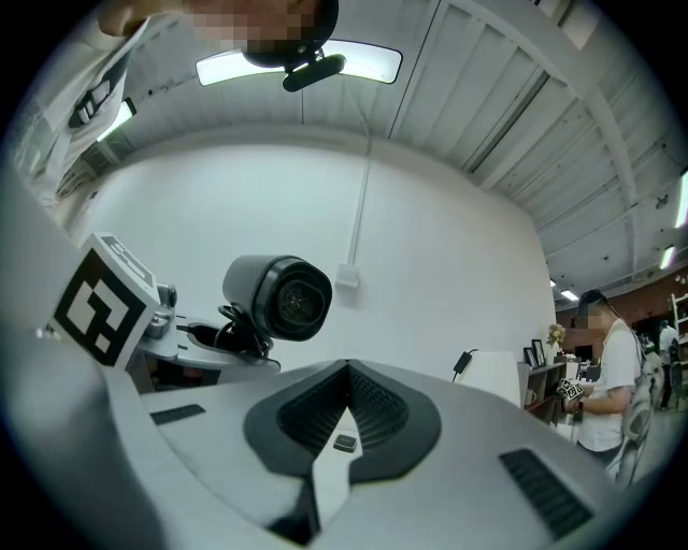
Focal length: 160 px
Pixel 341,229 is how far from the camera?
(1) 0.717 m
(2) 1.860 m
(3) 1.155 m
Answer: (1) 0.717 m
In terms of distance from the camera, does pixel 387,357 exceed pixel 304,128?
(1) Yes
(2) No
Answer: (2) No
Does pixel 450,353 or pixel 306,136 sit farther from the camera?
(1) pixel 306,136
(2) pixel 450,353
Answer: (1) pixel 306,136
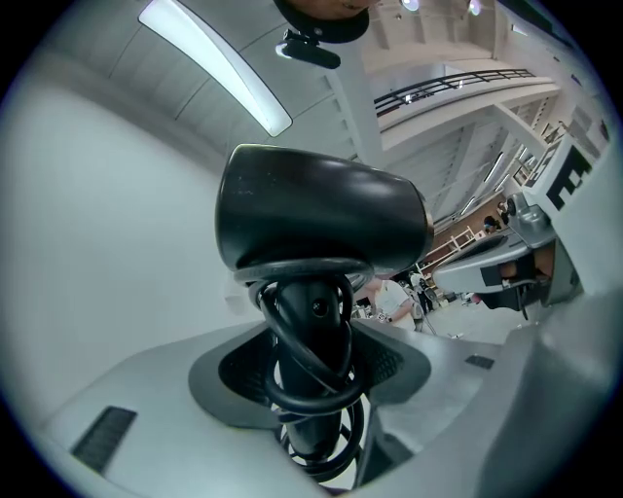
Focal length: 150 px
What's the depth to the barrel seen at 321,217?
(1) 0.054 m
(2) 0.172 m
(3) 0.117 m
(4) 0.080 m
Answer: (4) 0.080 m
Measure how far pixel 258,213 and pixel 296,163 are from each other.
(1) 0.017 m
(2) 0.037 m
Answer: (2) 0.037 m
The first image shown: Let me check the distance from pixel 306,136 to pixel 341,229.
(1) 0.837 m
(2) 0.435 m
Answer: (1) 0.837 m
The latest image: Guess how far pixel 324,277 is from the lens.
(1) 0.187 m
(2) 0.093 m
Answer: (2) 0.093 m
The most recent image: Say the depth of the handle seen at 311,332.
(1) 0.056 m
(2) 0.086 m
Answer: (2) 0.086 m
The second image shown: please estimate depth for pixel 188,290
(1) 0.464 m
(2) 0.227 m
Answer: (1) 0.464 m
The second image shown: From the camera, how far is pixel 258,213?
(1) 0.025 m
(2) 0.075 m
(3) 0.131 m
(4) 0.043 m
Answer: (2) 0.075 m
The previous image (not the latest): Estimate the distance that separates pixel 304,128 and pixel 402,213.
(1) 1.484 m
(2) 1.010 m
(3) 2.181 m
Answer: (2) 1.010 m
